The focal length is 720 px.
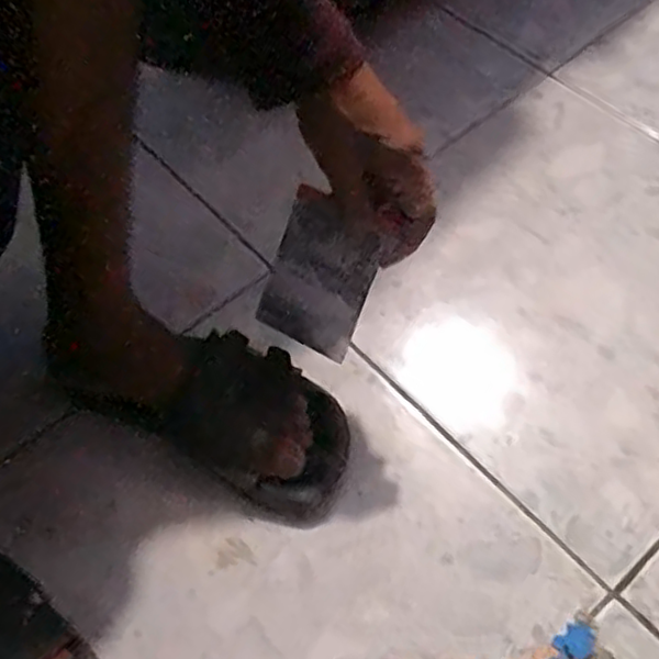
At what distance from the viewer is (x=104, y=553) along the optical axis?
0.547m

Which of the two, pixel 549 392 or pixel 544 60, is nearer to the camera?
pixel 549 392

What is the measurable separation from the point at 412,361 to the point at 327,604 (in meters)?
0.220

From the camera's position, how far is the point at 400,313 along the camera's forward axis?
2.183 feet

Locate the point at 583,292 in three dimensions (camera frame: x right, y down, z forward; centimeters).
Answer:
(23.4, -3.4, 66.0)

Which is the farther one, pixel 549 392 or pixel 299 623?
pixel 549 392

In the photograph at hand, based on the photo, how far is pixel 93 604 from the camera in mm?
527

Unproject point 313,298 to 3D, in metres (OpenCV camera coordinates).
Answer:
(-0.011, -0.022, 0.499)

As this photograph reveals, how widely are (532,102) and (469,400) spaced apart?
0.371 metres

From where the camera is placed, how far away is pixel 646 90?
2.632 ft

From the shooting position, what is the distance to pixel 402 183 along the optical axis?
1.442 feet

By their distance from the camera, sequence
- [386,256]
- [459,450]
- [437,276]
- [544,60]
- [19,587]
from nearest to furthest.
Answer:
1. [386,256]
2. [19,587]
3. [459,450]
4. [437,276]
5. [544,60]

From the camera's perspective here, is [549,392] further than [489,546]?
Yes

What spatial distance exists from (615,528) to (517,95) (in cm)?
48.7

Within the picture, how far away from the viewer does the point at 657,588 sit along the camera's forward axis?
0.519m

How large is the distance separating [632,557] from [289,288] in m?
0.321

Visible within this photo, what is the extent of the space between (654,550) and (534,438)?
0.119 metres

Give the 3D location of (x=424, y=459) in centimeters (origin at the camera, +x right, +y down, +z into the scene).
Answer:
(7.7, 10.6, 58.4)

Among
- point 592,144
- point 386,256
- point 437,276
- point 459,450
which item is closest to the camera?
point 386,256

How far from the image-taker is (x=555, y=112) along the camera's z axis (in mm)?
781

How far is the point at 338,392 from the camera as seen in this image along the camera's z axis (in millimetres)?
618

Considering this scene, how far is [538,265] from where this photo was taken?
2.235 feet

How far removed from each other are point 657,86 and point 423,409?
19.17 inches
